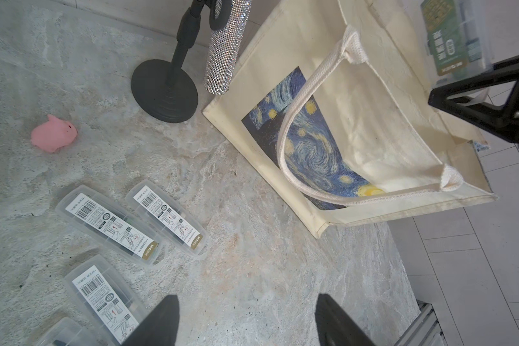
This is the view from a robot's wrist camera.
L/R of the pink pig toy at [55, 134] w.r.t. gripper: Left
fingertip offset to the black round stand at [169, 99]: Left: 13.7 cm / up: 3.4 cm / forward: 32.5 cm
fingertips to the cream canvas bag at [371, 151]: Right: 14.2 cm / up: 0.0 cm / forward: 17.5 cm
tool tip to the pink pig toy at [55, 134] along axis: 19.7 cm
